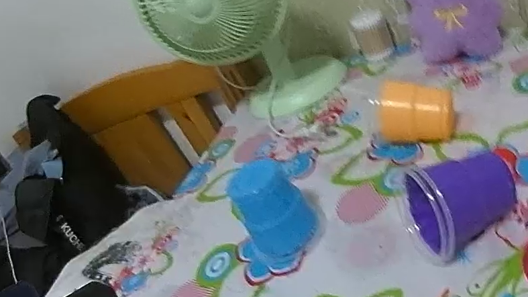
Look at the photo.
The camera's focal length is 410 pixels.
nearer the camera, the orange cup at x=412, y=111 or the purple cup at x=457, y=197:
purple cup
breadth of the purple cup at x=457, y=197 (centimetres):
6.0
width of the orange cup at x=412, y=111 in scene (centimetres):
7.7
